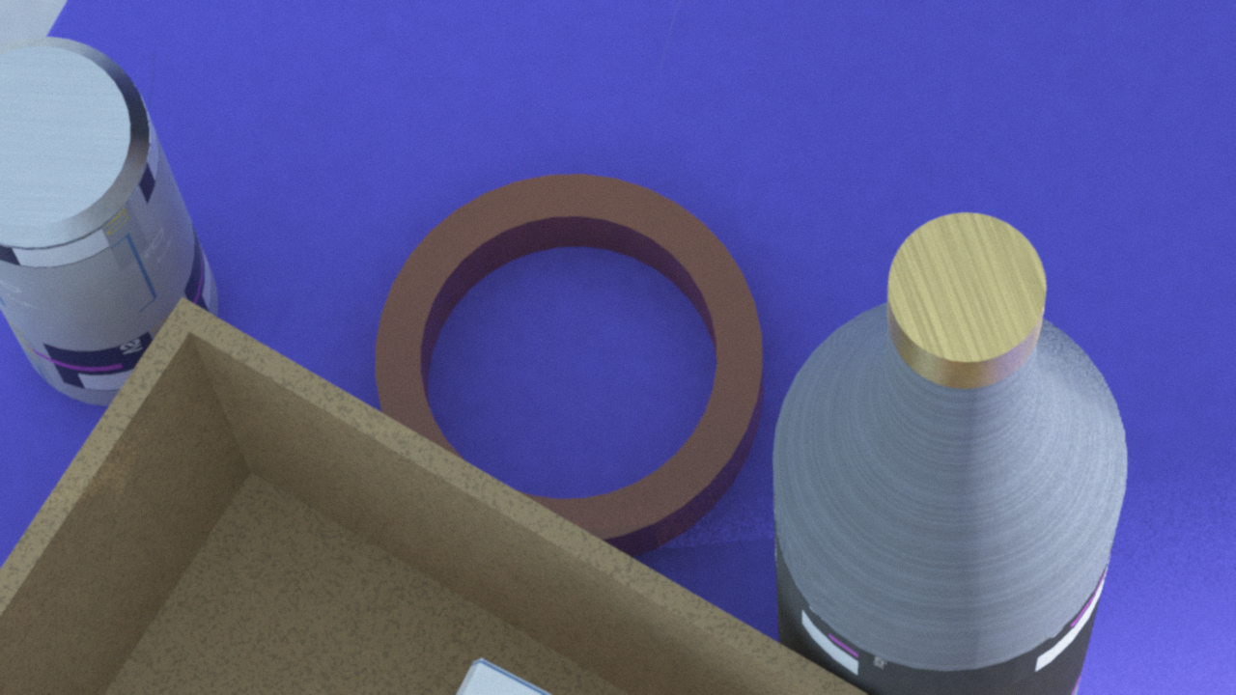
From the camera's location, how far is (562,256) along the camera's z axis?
1168 mm

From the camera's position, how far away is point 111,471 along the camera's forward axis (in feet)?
3.413

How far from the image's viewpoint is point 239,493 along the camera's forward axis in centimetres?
114.9

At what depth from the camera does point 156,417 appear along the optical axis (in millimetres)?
1051

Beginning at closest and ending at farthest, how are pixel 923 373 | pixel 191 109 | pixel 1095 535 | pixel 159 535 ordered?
pixel 923 373 < pixel 1095 535 < pixel 159 535 < pixel 191 109

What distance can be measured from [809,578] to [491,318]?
224 millimetres

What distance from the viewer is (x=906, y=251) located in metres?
0.847

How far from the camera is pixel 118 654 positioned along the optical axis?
1.126m

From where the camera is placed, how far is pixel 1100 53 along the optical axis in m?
1.179

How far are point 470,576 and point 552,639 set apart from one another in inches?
1.13

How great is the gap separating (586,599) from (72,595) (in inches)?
4.86

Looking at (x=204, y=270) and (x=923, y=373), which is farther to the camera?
(x=204, y=270)

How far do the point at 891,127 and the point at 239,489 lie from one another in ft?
0.646

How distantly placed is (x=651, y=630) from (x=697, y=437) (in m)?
0.094

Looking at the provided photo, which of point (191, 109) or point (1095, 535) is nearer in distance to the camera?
point (1095, 535)

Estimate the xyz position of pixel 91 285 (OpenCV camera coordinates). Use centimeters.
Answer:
(-12.7, -1.5, 106.7)

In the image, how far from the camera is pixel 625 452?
1151 mm

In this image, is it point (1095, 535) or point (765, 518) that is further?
point (765, 518)

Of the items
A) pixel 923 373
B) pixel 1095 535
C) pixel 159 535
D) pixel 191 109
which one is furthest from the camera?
pixel 191 109

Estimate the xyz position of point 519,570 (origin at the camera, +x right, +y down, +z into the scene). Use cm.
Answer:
(-2.4, 5.4, 106.8)

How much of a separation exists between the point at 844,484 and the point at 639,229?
0.231 m

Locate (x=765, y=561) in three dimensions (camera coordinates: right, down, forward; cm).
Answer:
(3.8, 5.5, 114.0)

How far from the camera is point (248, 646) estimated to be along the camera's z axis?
1.136 metres
